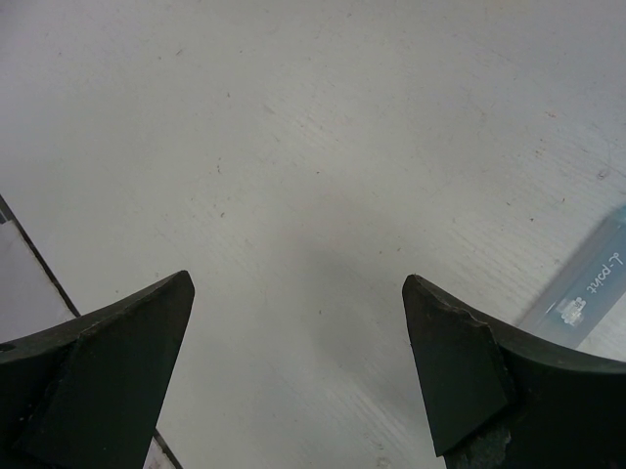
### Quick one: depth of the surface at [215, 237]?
0.26 metres

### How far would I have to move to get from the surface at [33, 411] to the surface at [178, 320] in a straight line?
0.07 metres

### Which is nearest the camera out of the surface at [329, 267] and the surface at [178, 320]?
the surface at [178, 320]

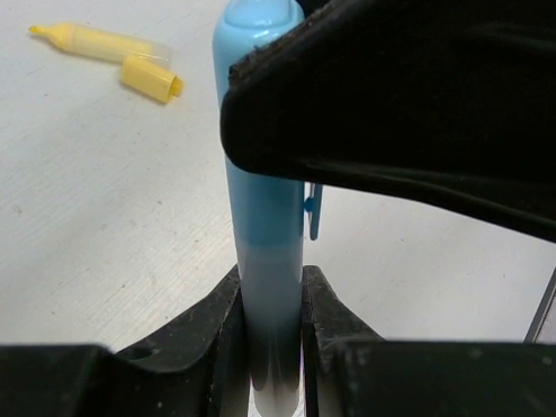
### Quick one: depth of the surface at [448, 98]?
0.05 metres

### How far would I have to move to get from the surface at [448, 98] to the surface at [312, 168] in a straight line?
0.02 metres

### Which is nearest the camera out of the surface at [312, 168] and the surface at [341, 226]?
the surface at [312, 168]

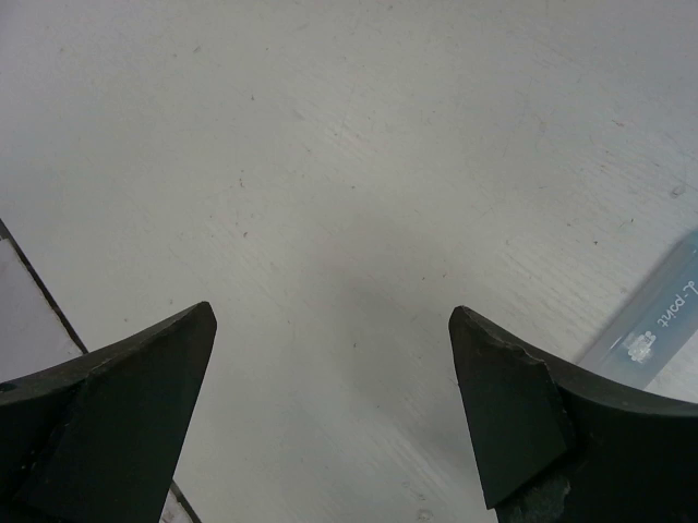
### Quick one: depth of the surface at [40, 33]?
0.36 metres

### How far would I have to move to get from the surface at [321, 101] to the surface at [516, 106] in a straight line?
0.11 metres

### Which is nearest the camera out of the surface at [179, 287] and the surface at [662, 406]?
the surface at [662, 406]

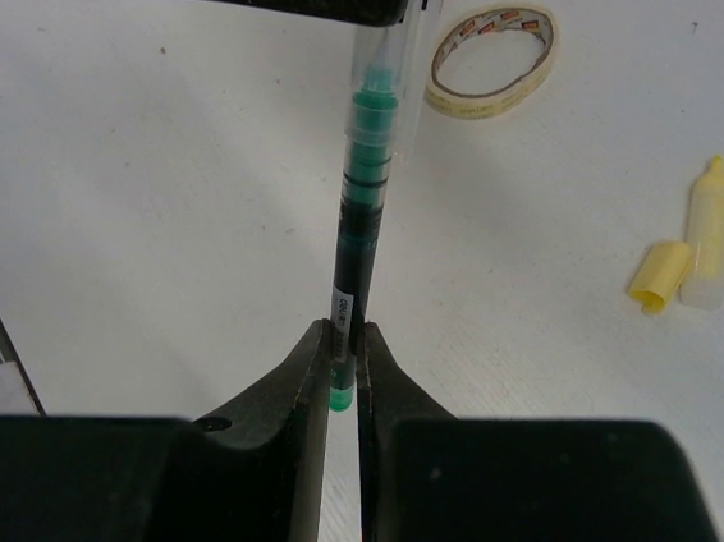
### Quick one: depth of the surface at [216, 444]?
0.04 metres

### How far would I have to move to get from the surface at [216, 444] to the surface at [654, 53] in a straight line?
0.42 metres

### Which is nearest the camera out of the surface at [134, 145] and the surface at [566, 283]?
the surface at [566, 283]

